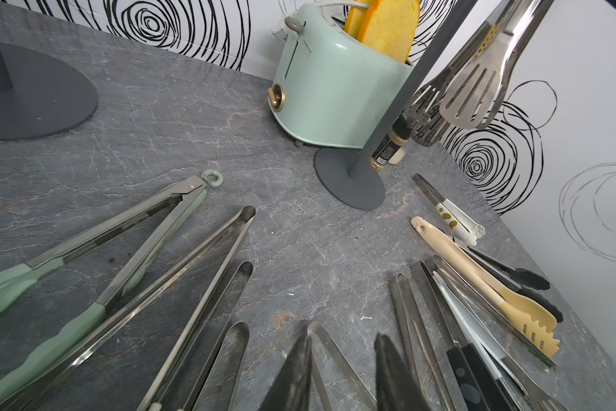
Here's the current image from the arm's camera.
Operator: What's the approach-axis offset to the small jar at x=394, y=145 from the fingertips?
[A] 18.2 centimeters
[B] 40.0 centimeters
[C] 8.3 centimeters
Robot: B
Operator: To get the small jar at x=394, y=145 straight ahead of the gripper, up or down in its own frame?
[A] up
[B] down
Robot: B
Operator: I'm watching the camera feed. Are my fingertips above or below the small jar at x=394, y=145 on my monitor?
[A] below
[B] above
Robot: A
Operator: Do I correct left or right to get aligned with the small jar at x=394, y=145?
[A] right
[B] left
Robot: A
